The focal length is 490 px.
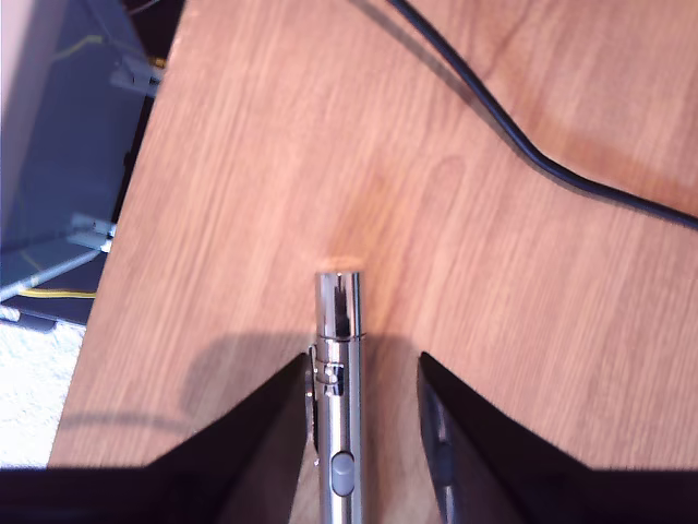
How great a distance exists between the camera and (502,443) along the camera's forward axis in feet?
0.281

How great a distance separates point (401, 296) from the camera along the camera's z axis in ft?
0.583

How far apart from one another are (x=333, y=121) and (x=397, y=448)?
0.119 m

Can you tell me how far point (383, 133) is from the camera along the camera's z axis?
0.566ft

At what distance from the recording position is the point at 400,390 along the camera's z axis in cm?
18.0

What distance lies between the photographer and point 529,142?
17.4 centimetres

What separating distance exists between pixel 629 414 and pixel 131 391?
0.607ft

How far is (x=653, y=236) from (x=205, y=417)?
17.8cm

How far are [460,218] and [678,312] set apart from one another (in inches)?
3.83

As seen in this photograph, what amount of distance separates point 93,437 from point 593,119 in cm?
20.8

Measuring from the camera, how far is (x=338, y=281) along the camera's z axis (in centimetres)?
15.9

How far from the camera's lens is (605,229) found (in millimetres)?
188

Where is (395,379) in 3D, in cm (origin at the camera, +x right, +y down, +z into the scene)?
(1.4, 4.3, 18.0)

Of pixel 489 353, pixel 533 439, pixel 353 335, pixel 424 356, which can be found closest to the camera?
pixel 533 439

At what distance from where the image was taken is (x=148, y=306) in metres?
0.164

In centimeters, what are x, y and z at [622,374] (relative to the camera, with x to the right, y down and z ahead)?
(10.4, 4.4, 19.4)

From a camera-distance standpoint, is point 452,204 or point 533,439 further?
point 452,204

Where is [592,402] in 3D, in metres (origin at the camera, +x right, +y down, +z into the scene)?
(0.092, 0.054, 0.193)

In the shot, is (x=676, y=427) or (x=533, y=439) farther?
(x=676, y=427)

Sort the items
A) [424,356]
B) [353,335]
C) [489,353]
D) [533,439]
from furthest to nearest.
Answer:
[489,353]
[353,335]
[424,356]
[533,439]

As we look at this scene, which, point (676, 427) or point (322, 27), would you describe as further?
point (676, 427)

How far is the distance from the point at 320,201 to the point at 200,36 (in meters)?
0.065

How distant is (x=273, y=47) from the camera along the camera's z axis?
0.540 ft
